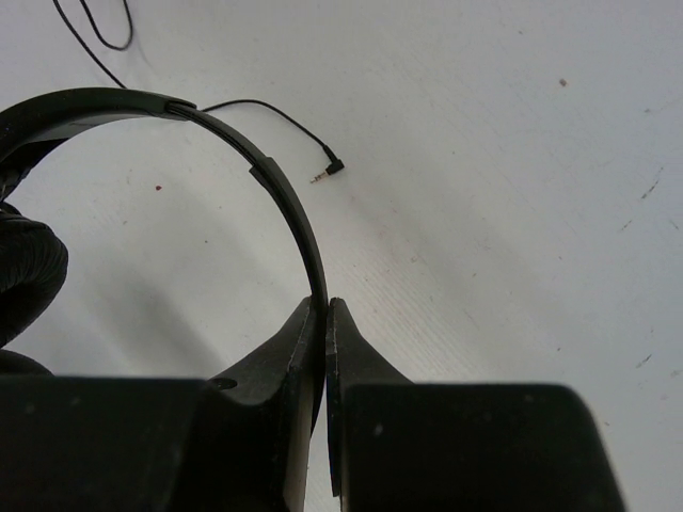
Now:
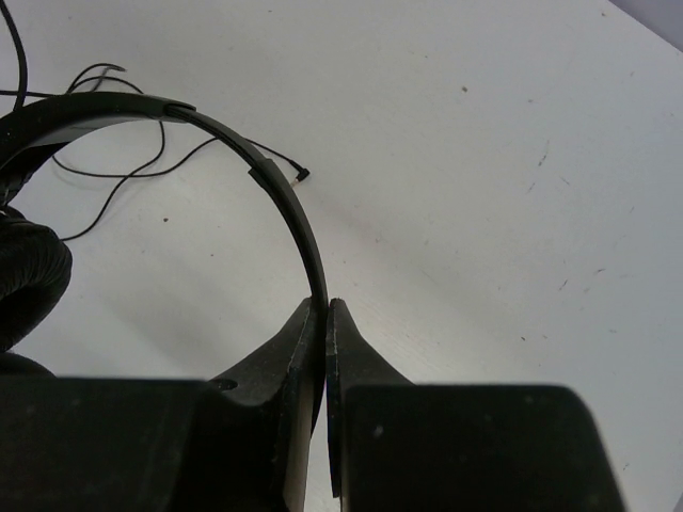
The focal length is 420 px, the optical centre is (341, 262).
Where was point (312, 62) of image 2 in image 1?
[373, 19]
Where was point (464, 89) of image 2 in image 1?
[563, 82]
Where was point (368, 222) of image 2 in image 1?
[406, 234]
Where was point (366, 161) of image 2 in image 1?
[418, 156]
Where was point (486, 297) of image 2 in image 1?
[539, 357]
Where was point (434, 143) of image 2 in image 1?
[510, 147]
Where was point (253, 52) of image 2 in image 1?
out of view
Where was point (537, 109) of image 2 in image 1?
[654, 123]
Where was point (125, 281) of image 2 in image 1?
[98, 256]
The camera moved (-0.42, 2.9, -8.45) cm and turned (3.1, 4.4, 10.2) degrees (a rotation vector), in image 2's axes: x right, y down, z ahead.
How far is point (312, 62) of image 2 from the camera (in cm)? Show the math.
Same point in image 1: (373, 19)
Lens distortion: small
Corrected for the turn = (373, 19) rotated by (-3.1, -4.4, -10.2) degrees = (300, 49)
Shift in y = 49 - 62 = -13 px
Pixels from centre = 49 - 262 = -213 px
Depth = (focal length · move down - pixels from centre · move ahead) / shift = (420 · 2.9 - (-213) · (-8.45)) / (-13) = (1218 - 1799.85) / (-13) = -581.85 / (-13) = 44.8 cm
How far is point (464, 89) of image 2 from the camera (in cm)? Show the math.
Same point in image 1: (563, 82)
Lens distortion: small
Corrected for the turn = (563, 82) rotated by (-3.1, -4.4, -10.2) degrees = (488, 82)
Shift in x = 488 - 464 = 24 px
Pixels from centre = 488 - 341 = 147 px
Depth = (focal length · move right - pixels from centre · move ahead) / shift = (420 · (-0.42) - 147 · (-8.45)) / 24 = (-176.4 - (-1242.15)) / 24 = 1065.75 / 24 = 44.4 cm
